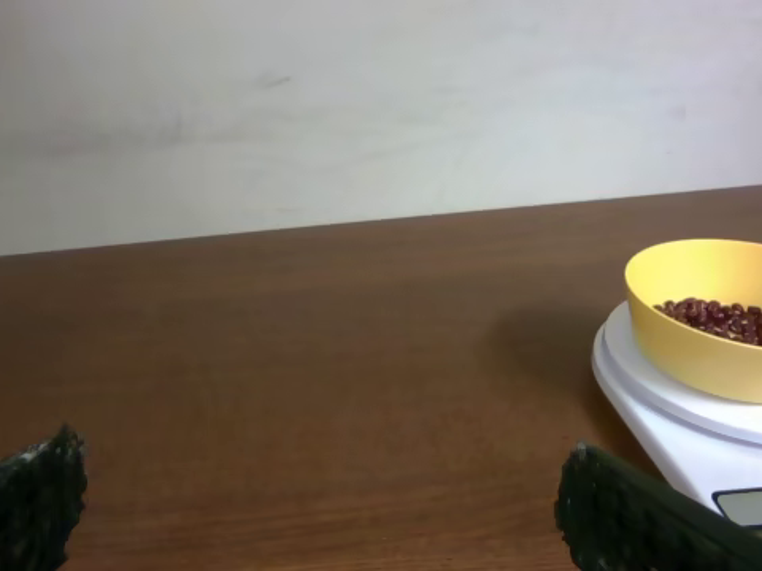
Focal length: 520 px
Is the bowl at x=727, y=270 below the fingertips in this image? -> no
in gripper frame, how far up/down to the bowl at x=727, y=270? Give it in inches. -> down by 2.6 inches
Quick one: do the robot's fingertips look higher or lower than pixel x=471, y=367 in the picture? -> lower
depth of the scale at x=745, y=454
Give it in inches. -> 10.4 inches
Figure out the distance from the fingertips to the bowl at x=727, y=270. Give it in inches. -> 13.9 inches
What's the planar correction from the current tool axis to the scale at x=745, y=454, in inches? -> right by 8.4 inches, down by 4.8 inches
